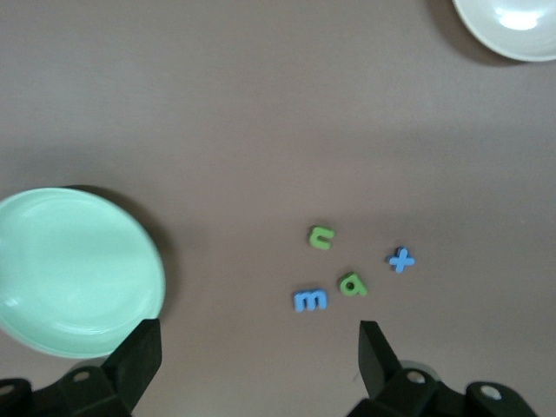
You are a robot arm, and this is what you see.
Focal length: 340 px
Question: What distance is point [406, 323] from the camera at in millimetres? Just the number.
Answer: 420

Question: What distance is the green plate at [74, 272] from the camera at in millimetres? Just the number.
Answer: 376

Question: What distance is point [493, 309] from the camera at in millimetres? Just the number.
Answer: 421

